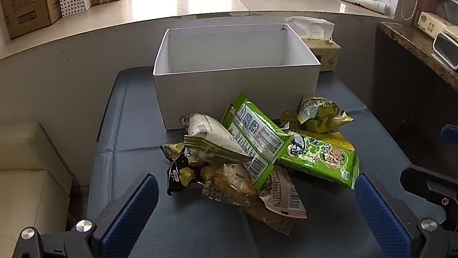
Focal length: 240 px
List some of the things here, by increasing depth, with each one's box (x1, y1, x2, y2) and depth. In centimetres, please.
1. brown snack package: [259, 164, 307, 219]; 28.3 cm
2. brown snack package: [201, 164, 293, 235]; 28.8 cm
3. green snack bag: [222, 93, 291, 190]; 30.9 cm
4. green snack bag: [279, 131, 360, 189]; 32.2 cm
5. black snack bag: [161, 143, 205, 196]; 32.2 cm
6. white open box: [154, 24, 320, 129]; 57.8 cm
7. cardboard box: [302, 38, 341, 72]; 58.4 cm

